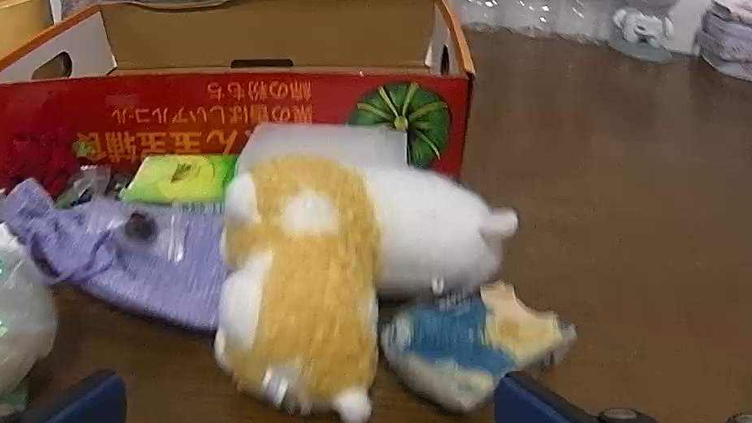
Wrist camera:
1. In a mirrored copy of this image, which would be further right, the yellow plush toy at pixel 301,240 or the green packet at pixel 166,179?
The green packet.
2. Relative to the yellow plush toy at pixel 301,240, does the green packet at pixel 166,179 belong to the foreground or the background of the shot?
The background.
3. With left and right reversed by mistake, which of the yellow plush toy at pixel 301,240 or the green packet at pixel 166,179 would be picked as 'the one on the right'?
The green packet.
